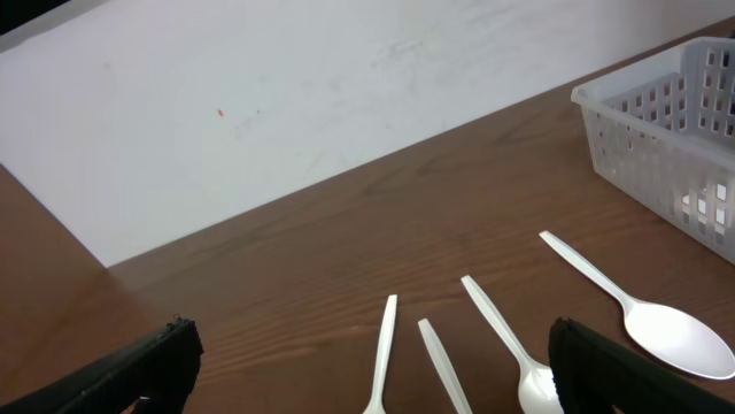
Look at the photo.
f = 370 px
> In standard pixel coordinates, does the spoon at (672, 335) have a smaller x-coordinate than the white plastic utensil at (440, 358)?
no
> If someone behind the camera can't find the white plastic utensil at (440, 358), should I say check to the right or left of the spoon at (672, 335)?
left
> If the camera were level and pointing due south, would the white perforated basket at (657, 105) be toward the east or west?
west
